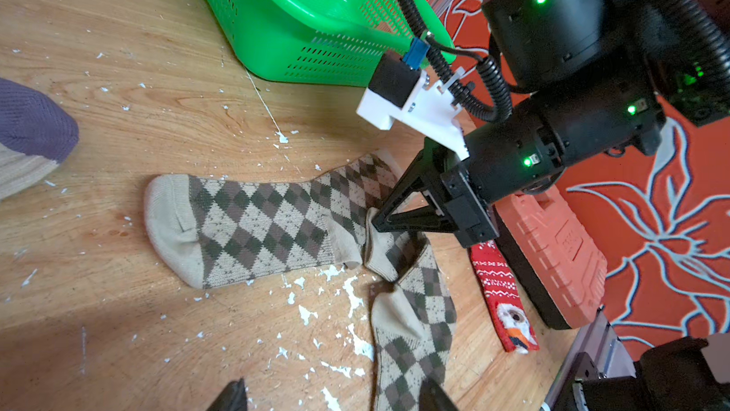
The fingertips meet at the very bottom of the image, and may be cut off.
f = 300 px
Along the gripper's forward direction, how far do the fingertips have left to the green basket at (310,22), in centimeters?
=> approx. 21.6 cm
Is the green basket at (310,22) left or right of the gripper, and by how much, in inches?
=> left by 0.6 in
